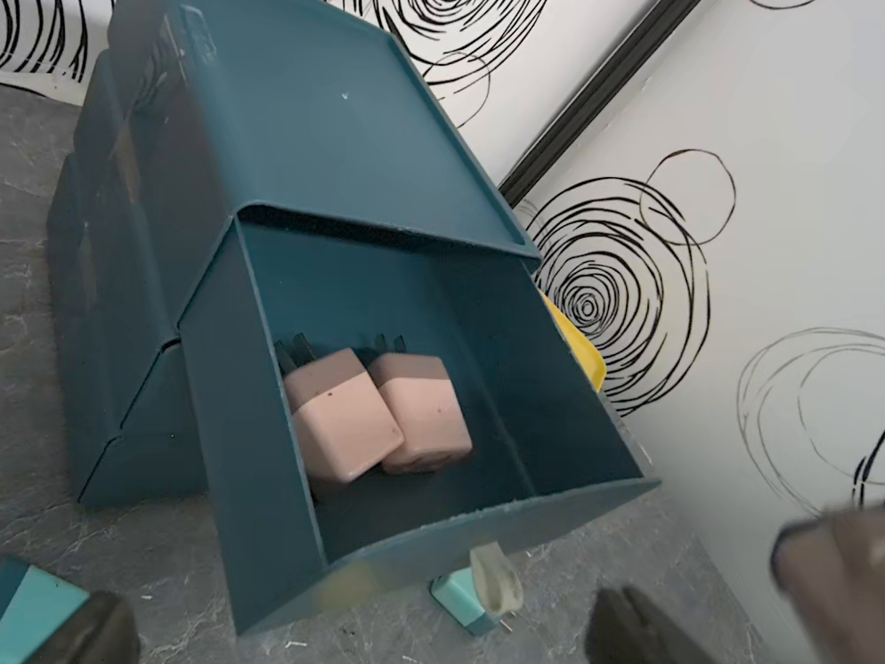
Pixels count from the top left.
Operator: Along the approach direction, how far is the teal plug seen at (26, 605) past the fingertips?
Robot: Approx. 115 millimeters.
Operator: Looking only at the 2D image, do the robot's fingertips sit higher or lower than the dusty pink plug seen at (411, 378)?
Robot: The robot's fingertips are lower in the 2D image.
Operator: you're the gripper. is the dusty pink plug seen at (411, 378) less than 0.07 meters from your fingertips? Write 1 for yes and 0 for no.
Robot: 0
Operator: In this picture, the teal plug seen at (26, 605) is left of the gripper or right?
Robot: It's left for the teal plug seen at (26, 605).
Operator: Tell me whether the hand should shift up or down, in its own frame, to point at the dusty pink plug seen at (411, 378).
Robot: It's down in the gripper's frame.
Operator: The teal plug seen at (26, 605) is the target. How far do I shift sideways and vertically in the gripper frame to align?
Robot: It's 151 millimeters left and 158 millimeters down in the gripper's frame.
